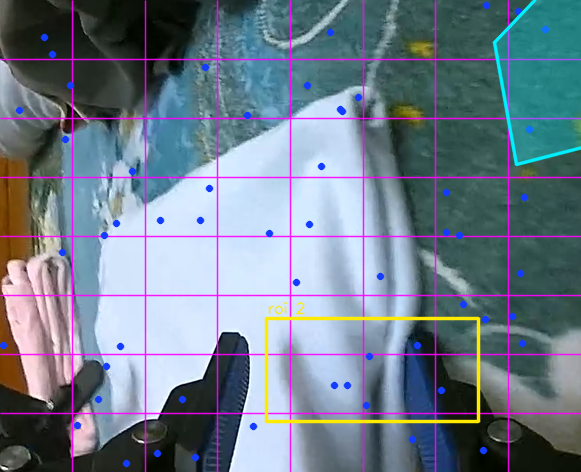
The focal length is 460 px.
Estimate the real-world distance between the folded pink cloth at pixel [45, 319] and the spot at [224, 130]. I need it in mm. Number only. 507
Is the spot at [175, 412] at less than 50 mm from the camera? No.
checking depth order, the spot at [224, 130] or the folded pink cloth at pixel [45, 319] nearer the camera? spot at [224, 130]
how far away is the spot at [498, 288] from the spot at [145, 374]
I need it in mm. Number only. 203
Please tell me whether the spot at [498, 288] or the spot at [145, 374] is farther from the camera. spot at [145, 374]
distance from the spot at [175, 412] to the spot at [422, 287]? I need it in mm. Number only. 71
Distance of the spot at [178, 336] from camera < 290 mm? Yes.
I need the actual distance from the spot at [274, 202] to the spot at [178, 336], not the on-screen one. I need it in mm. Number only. 95
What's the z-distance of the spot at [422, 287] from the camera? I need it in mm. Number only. 120
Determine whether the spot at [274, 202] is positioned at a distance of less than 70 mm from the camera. No.
